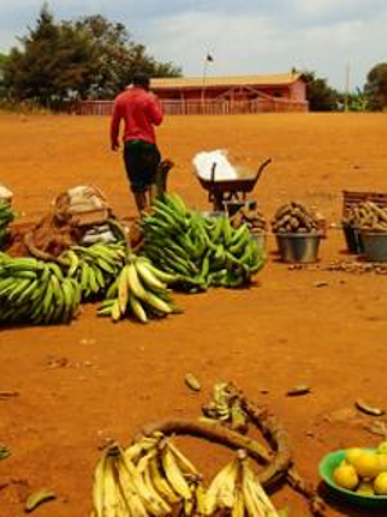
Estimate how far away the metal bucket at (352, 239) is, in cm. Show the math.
Edges: (348, 224), (356, 254)
Real size ≈ 39.0 cm
Size in pixels = √((356 − 348)² + (254 − 224)²) = 31 px
Focal length ≈ 820 px
Distance = focal length × real size ÷ size in pixels = 820 × 39.0 ÷ 31 = 1031.6 cm
